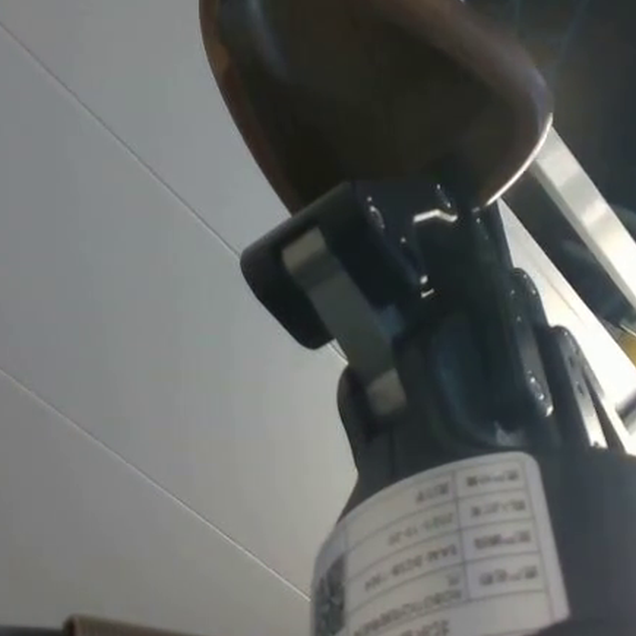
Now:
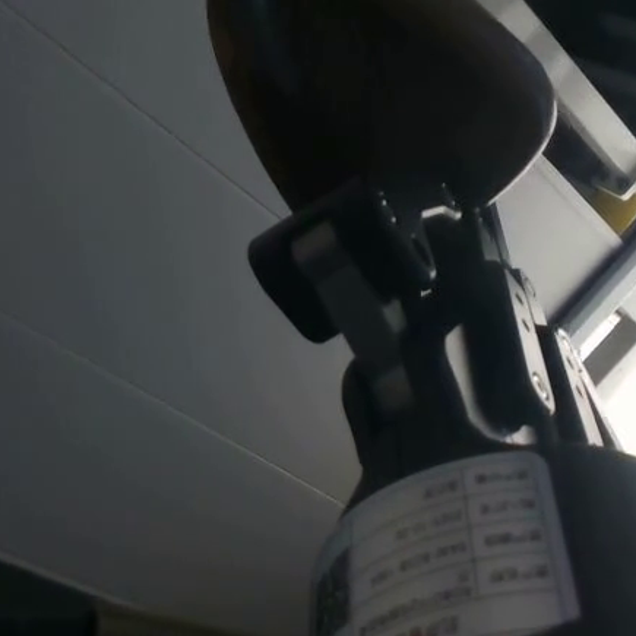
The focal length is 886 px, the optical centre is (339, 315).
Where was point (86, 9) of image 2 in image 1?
[158, 115]
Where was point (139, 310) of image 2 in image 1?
[167, 403]
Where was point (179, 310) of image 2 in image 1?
[206, 407]
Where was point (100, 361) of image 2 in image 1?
[122, 450]
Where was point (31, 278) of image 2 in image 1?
[68, 361]
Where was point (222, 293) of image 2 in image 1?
[250, 394]
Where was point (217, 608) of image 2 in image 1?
out of view
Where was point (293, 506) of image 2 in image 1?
[294, 620]
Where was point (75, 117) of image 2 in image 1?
[133, 213]
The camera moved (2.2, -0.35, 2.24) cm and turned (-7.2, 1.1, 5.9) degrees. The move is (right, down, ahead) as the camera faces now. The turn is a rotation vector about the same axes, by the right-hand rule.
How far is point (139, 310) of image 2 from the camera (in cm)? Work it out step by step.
Match in image 1: (167, 403)
Lens distortion: small
Corrected for the turn = (167, 403) rotated by (7.2, -1.1, -5.9) degrees = (155, 310)
Shift in x = 155 − 139 = 16 px
Pixels from centre = 155 − 339 = -184 px
Depth = (focal length × move right − pixels from centre × move ahead) ÷ shift = (886 × 2.2 − (-184) × 2.24) ÷ 16 = (1949.2 − (-412.16)) ÷ 16 = 2361.36 ÷ 16 = 147.6 cm
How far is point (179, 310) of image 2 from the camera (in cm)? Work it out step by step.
Match in image 1: (206, 407)
Lens distortion: small
Corrected for the turn = (206, 407) rotated by (7.2, -1.1, -5.9) degrees = (194, 310)
Shift in x = 194 − 179 = 15 px
Pixels from centre = 194 − 339 = -145 px
Depth = (focal length × move right − pixels from centre × move ahead) ÷ shift = (886 × 2.2 − (-145) × 2.24) ÷ 15 = (1949.2 − (-324.8)) ÷ 15 = 2274 ÷ 15 = 151.6 cm
